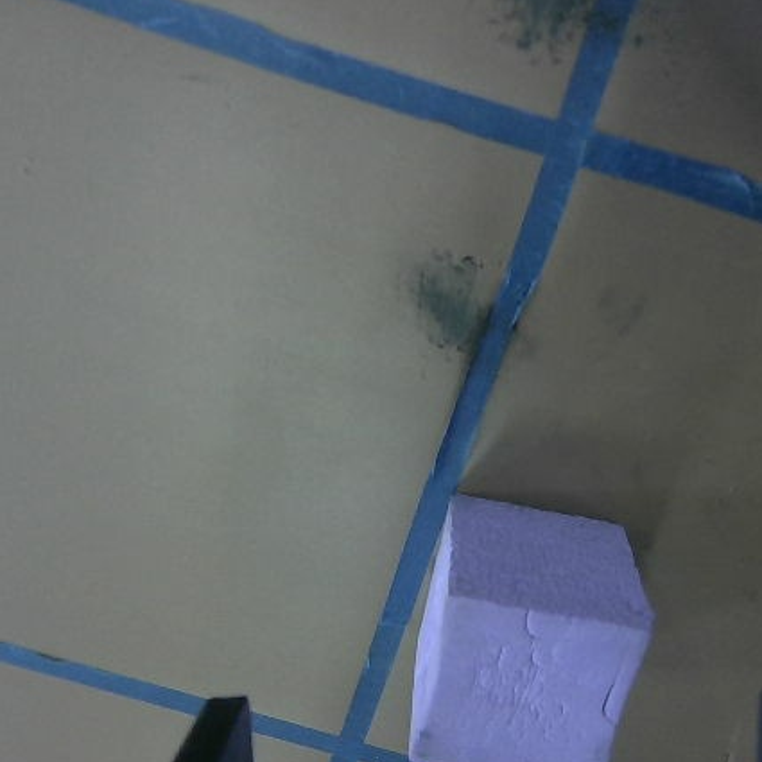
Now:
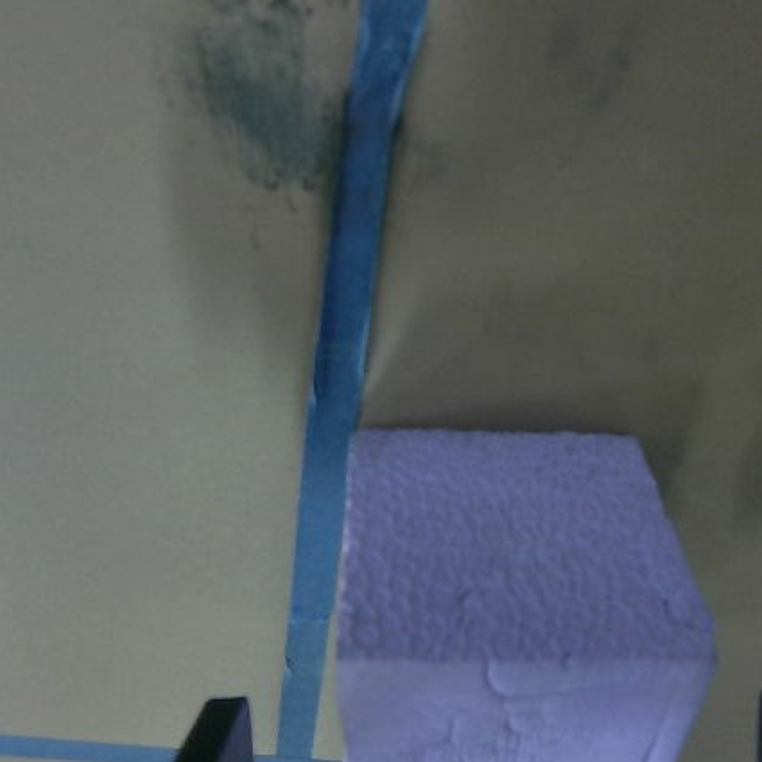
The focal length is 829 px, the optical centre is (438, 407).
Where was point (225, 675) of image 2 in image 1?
[322, 659]
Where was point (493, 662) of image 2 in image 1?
[531, 611]
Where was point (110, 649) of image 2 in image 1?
[253, 626]
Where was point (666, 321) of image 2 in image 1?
[647, 456]
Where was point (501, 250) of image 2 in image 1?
[558, 400]
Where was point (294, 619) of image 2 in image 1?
[382, 622]
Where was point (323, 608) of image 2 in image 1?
[403, 617]
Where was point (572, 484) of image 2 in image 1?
[582, 542]
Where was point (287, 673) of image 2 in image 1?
[366, 665]
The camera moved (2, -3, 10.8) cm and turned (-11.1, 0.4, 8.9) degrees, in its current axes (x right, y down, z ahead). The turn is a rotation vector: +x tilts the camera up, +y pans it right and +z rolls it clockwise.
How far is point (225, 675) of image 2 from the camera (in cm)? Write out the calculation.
In image 1: (322, 659)
Lens distortion: small
With the camera's turn undone = (322, 659) rotated by (11.1, -0.4, -8.9) degrees = (348, 507)
Shift in y = 507 - 675 = -168 px
Pixels from centre = 507 - 407 = 100 px
Depth = (focal length * move down - pixels from centre * move ahead) / shift = (829 * (-3) - 100 * 10.8) / (-168) = (-2487 - 1080) / (-168) = -3567 / (-168) = 21.2 cm
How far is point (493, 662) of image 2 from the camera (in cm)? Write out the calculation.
In image 1: (531, 611)
Lens distortion: small
With the camera's turn undone = (531, 611) rotated by (11.1, -0.4, -8.9) degrees = (540, 431)
Shift in y = 431 - 662 = -231 px
Pixels from centre = 431 - 407 = 24 px
Depth = (focal length * move down - pixels from centre * move ahead) / shift = (829 * (-3) - 24 * 10.8) / (-231) = (-2487 - 259.2) / (-231) = -2746.2 / (-231) = 11.9 cm
